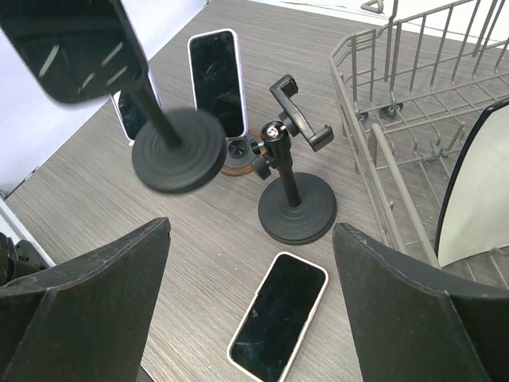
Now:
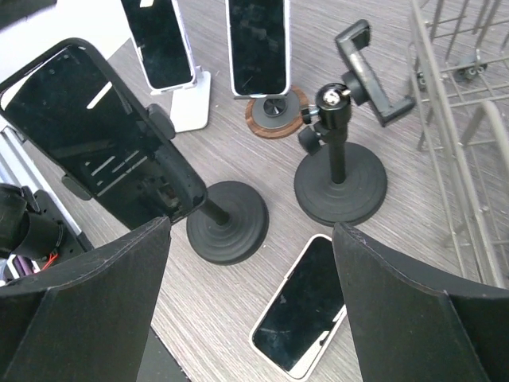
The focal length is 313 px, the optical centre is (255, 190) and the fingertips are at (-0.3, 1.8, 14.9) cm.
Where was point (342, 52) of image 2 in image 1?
[276, 98]
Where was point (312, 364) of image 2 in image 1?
[285, 369]
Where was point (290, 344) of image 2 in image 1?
[264, 354]
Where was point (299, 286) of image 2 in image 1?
[268, 299]
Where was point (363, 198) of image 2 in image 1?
[317, 217]
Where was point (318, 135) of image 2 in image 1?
[267, 163]
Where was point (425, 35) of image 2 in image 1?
[341, 83]
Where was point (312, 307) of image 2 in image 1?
[282, 317]
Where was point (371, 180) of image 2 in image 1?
[322, 201]
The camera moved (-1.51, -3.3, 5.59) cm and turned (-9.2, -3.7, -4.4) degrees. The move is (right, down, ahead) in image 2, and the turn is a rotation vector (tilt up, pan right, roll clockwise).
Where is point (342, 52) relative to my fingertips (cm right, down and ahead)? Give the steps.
In image 1: (276, 98)
Lens distortion: small
Corrected for the turn = (276, 98) rotated by (9.2, 3.7, 4.4) degrees = (308, 42)
Parallax in x = 308 - 342 = -34 px
Pixels from centre = 308 - 255 = 53 px
Depth = (focal length · move right - pixels from centre · move ahead) / parallax = (313 · (-1.51) - 53 · 5.59) / (-34) = (-472.63 - 296.27) / (-34) = -768.9 / (-34) = 22.6 cm
Right of the camera = (x - centre x) · depth / focal length = (342 - 255) · 22.6 / 313 = 6.3 cm
Down from the camera = (y - centre y) · depth / focal length = (52 - 190) · 22.6 / 313 = -10.0 cm
From the fingertips = (right, down, depth) - fingertips = (6.3, -10.0, 22.6) - (-0.3, 1.8, 14.9) = (6.6, -11.8, 7.7) cm
Between the fingers? no
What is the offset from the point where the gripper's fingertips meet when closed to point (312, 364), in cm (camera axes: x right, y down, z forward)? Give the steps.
In image 1: (285, 369)
Lens distortion: small
Corrected for the turn = (285, 369) rotated by (9.2, 3.7, 4.4) degrees = (291, 311)
Parallax in y = 311 - 364 = -53 px
Pixels from centre = 311 - 190 = 121 px
Depth = (focal length · move down - pixels from centre · move ahead) / parallax = (313 · (-3.3) - 121 · 5.59) / (-53) = (-1032.9 - 676.39) / (-53) = -1709.29 / (-53) = 32.3 cm
Right of the camera ≈ 6.0 cm
Down from the camera ≈ 18.1 cm
From the fingertips = (right, down, depth) - fingertips = (6.0, 18.1, 32.3) - (-0.3, 1.8, 14.9) = (6.3, 16.3, 17.4) cm
Between the fingers? no
